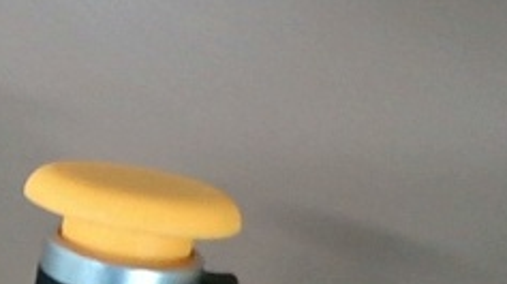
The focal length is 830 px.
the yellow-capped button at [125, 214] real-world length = 3.6 cm
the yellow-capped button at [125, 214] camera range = 14.0 cm
